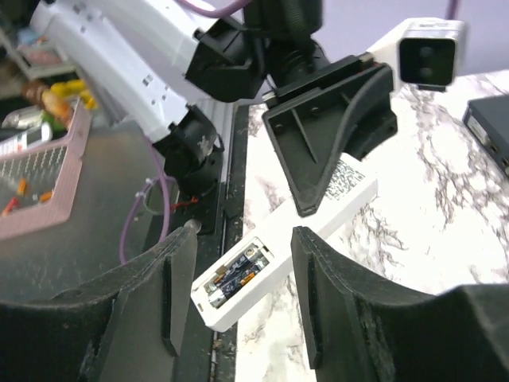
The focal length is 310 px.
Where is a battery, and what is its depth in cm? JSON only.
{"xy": [228, 290], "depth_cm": 20.0}
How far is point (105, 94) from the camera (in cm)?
71.5
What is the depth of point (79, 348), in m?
0.056
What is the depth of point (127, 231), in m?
0.520
